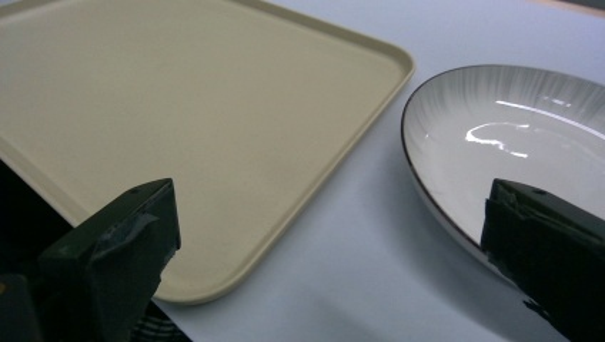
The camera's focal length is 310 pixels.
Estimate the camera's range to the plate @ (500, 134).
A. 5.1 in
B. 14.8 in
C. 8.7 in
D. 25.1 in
C.
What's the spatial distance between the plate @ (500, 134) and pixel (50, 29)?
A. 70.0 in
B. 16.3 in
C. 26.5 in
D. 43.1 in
B.
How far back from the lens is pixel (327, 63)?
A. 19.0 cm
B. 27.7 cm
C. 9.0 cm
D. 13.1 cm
B.
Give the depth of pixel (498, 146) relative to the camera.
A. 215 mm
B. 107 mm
A.
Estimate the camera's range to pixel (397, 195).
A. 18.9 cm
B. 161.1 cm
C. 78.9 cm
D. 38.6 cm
A.
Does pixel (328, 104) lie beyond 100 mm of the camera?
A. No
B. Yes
B.
